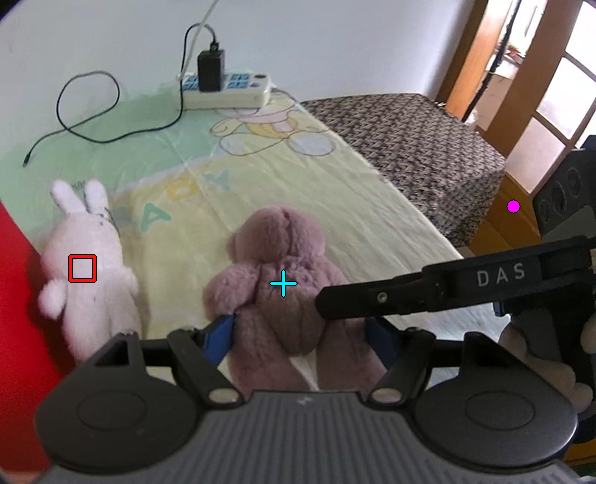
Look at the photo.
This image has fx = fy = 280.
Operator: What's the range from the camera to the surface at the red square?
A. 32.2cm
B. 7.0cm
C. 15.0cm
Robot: C. 15.0cm
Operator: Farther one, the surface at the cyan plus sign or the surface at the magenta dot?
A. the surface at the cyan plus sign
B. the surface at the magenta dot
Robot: B. the surface at the magenta dot
